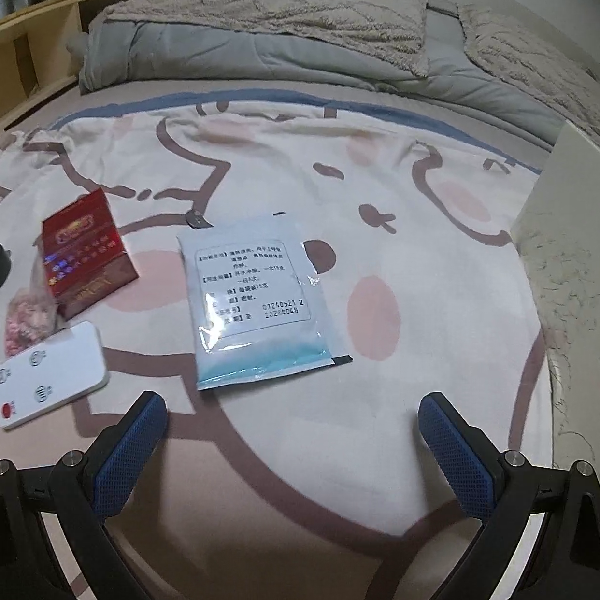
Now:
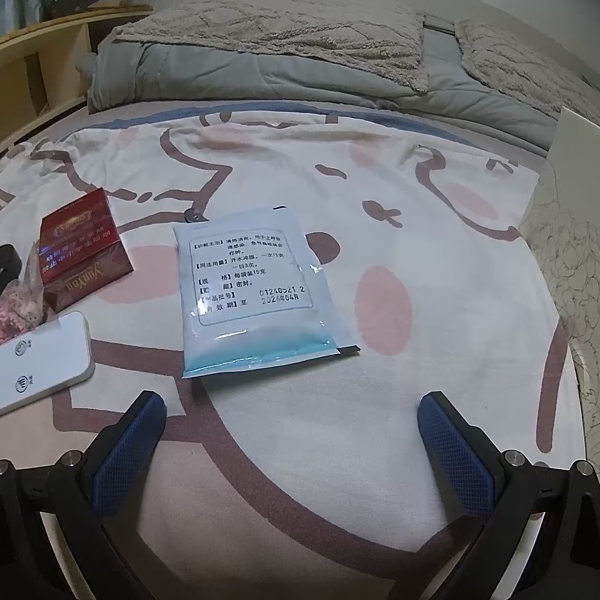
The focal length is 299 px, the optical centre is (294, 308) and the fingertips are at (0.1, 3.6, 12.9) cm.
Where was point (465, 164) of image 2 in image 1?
[461, 163]
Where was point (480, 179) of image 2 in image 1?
[476, 178]
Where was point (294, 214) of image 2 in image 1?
[293, 220]
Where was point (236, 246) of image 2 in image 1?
[240, 259]
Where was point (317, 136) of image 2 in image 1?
[315, 132]
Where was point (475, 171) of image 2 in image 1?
[471, 170]
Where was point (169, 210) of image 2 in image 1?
[170, 211]
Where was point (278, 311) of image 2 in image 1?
[280, 324]
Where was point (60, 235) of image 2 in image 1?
[64, 243]
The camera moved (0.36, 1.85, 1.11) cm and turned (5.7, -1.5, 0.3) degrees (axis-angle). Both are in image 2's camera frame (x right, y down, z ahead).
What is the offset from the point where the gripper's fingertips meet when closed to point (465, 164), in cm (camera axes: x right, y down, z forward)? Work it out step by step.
In image 1: (461, 163)
Lens distortion: noticeable, but triangulation still works here
Without the rotation = (461, 163) rotated by (-5.7, 1.5, -0.3) degrees = (463, 196)
Parallax in y = 196 - 164 = 32 px
Pixels from centre = 196 - 308 = -112 px
Depth = (focal length · move down - pixels from centre · move ahead) / parallax = (299 · 1.85 - (-112) · 1.11) / 32 = (553.15 - (-124.32)) / 32 = 677.47 / 32 = 21.2 cm
Right of the camera ≈ 15.3 cm
Down from the camera ≈ -12.9 cm
From the fingertips = (right, down, depth) - fingertips = (15.3, -12.9, 21.2) - (0.1, 3.6, 12.9) = (15.2, -16.5, 8.3) cm
Would closing now pinch that exact spot? no
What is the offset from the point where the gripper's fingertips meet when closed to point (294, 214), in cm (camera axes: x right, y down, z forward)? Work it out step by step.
In image 1: (293, 220)
Lens distortion: small
Without the rotation = (293, 220) rotated by (-5.7, 1.5, -0.3) degrees = (300, 251)
Parallax in y = 251 - 214 = 37 px
Pixels from centre = 251 - 308 = -57 px
Depth = (focal length · move down - pixels from centre · move ahead) / parallax = (299 · 1.85 - (-57) · 1.11) / 37 = (553.15 - (-63.27)) / 37 = 616.42 / 37 = 16.7 cm
Right of the camera ≈ 0.0 cm
Down from the camera ≈ -5.4 cm
From the fingertips = (right, down, depth) - fingertips = (0.0, -5.4, 16.7) - (0.1, 3.6, 12.9) = (-0.1, -9.0, 3.8) cm
Would closing now pinch that exact spot? no
